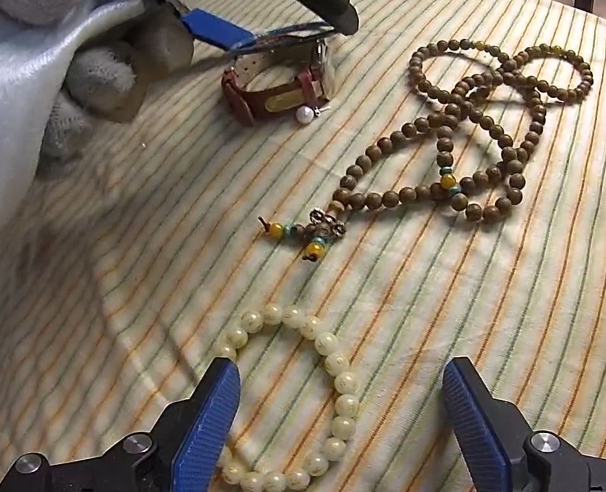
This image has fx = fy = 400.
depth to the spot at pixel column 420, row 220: 14.5 cm.
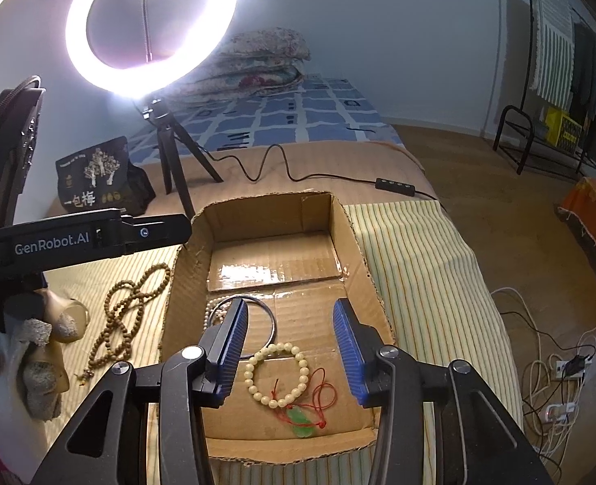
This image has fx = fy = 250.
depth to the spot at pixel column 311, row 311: 24.7 cm.
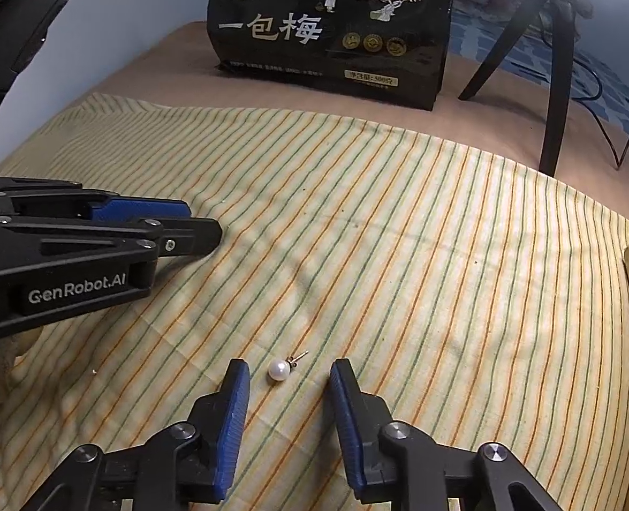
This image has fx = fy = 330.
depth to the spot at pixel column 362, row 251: 15.8 cm.
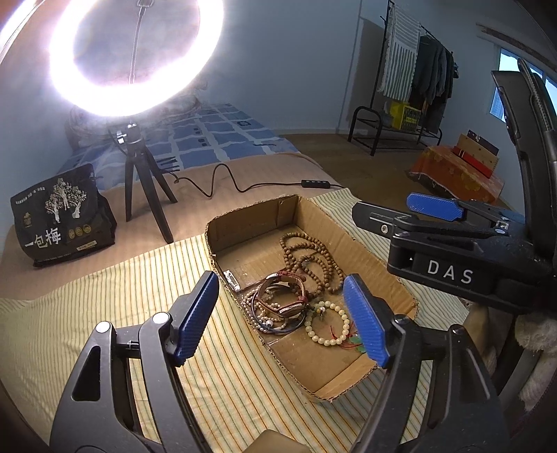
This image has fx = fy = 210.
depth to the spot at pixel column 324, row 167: 136.8 cm.
